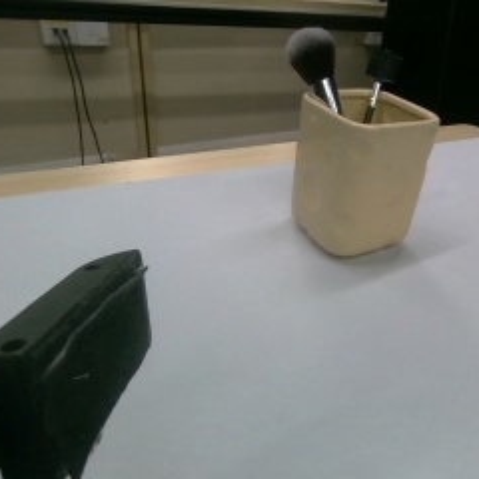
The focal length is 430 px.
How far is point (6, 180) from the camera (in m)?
0.428
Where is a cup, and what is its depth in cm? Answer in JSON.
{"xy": [360, 174], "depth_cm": 29.1}
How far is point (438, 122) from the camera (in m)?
0.303
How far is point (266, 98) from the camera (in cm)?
166.9
